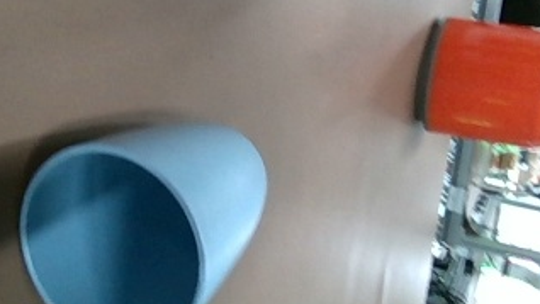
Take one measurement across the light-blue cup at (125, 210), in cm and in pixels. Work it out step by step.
Physical span: about 8.0 cm
Opposite edges: (52, 158), (224, 279)
Span in pixels = sqrt((224 - 52)^2 + (279 - 158)^2) = 210 px
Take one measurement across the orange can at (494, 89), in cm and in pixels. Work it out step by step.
Physical span: about 16.4 cm
Opposite edges: (486, 139), (505, 24)
Span in pixels = sqrt((505 - 486)^2 + (139 - 24)^2) = 117 px
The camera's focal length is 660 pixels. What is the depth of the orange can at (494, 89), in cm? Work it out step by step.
Depth = focal length * physical span / span in pixels = 660 * 16.4 / 117 = 92.5 cm
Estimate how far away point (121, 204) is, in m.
0.303
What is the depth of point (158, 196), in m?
0.325
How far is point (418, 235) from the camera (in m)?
1.252
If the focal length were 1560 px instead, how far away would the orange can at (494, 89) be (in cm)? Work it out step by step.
Depth = focal length * physical span / span in pixels = 1560 * 16.4 / 117 = 218.7 cm
